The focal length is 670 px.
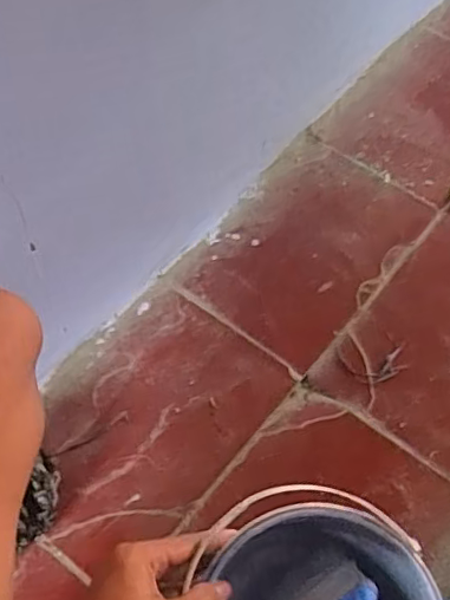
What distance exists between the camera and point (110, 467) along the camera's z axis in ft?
2.377

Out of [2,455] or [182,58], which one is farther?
[182,58]

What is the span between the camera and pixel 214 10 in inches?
28.21

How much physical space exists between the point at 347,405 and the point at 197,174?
1.082 feet

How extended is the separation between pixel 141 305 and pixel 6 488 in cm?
40.8

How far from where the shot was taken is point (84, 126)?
0.623 meters

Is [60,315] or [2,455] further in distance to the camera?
[60,315]

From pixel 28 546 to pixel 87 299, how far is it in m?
0.268

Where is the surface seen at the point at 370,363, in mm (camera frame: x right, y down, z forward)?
(176, 78, 797)

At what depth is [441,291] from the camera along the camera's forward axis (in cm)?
85.3

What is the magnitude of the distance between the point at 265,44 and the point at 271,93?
2.93 inches

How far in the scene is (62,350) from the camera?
0.780m

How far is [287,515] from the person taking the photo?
0.484 meters

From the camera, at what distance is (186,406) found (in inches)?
30.19

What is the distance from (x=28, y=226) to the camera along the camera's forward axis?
2.015ft

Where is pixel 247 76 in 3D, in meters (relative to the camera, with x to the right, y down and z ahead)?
(0.028, -0.267, 0.827)

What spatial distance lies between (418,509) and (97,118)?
509mm

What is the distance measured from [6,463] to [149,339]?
1.202ft

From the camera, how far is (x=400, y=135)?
101.1 centimetres

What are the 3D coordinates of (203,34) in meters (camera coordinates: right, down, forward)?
(-0.021, -0.277, 0.728)
